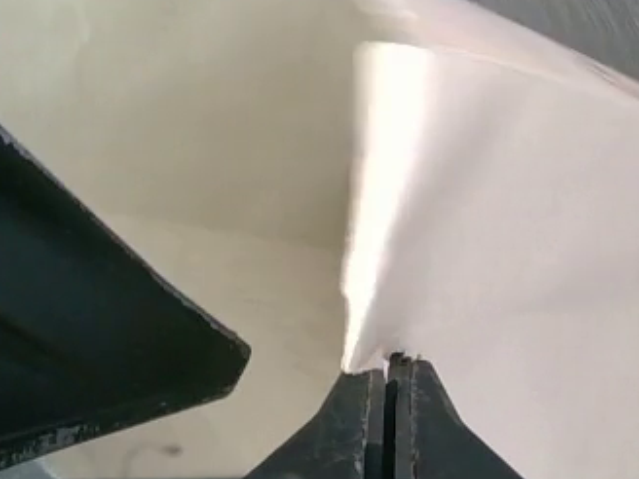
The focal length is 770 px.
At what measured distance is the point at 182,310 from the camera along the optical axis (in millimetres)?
152

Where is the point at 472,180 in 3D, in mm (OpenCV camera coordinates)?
(30, -12, 148)

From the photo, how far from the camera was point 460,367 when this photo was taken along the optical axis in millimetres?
162

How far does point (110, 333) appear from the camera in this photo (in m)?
0.141

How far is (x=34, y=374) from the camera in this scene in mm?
132

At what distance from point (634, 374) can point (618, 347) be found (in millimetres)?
17

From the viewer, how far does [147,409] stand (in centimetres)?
14.6

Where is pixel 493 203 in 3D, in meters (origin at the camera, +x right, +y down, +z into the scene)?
(0.036, -0.007, 0.154)

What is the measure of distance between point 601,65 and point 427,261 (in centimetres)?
30.8

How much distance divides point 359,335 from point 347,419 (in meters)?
0.035

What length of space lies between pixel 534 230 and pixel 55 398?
0.102 m

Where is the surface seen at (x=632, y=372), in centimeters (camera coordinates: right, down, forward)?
(9.3, 4.0, 21.7)

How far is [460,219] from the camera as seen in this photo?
0.149 meters

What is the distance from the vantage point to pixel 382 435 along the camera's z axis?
0.099m

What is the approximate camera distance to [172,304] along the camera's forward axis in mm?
151

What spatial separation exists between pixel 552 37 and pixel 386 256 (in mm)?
321

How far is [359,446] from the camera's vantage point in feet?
0.305
